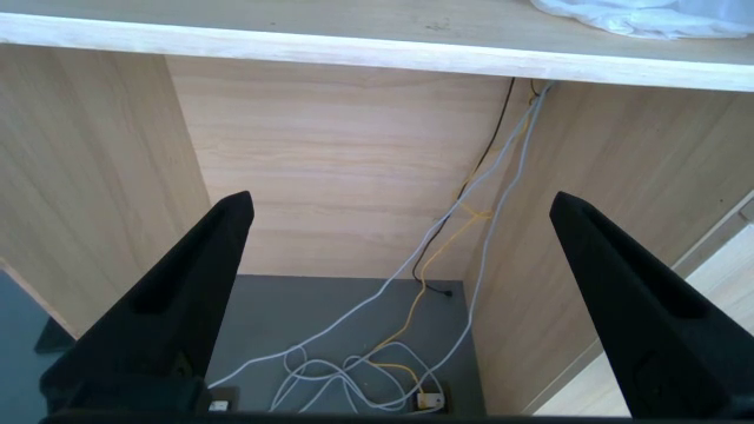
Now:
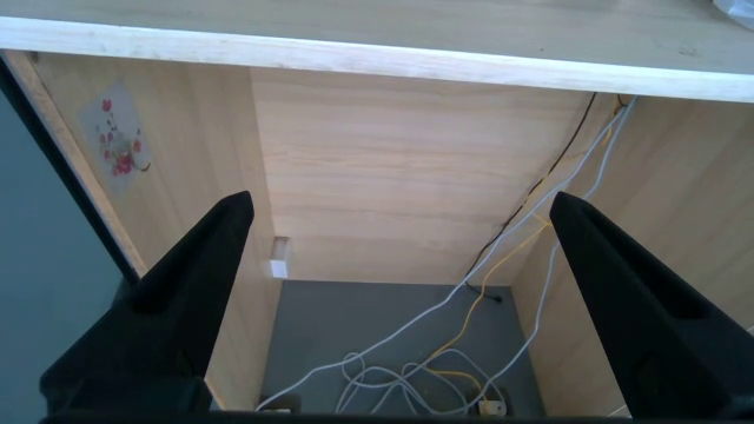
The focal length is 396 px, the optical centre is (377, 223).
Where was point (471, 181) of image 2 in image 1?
[404, 174]
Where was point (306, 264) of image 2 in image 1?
[255, 257]
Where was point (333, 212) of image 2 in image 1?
[272, 205]
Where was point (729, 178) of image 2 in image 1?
[613, 164]
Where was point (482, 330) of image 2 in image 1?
[428, 324]
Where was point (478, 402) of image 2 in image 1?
[416, 394]
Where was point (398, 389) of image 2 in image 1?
[338, 381]
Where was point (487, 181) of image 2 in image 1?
[419, 174]
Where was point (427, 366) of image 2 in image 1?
[368, 359]
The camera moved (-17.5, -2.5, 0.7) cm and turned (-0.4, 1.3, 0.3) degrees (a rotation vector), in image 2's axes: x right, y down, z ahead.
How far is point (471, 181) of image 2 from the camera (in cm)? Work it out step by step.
In image 1: (404, 174)
Lens distortion: small
With the camera's turn undone = (404, 174) rotated by (0.4, -1.3, -0.3) degrees = (395, 171)
Parallax in x = 395 − 471 = -76 px
Pixels from centre = 395 − 377 = 18 px
Depth = (focal length × move right − pixels from centre × move ahead) / parallax = (396 × (-17.5) − 18 × 0.7) / (-76) = (-6930 − 12.6) / (-76) = -6942.6 / (-76) = 91.4 cm
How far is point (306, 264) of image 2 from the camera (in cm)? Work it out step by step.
In image 1: (255, 257)
Lens distortion: small
With the camera's turn undone = (255, 257) rotated by (0.4, -1.3, -0.3) degrees = (245, 255)
Parallax in x = 245 − 306 = -61 px
Pixels from centre = 245 − 377 = -132 px
Depth = (focal length × move right − pixels from centre × move ahead) / parallax = (396 × (-17.5) − (-132) × 0.7) / (-61) = (-6930 − (-92.4)) / (-61) = -6837.6 / (-61) = 112.1 cm
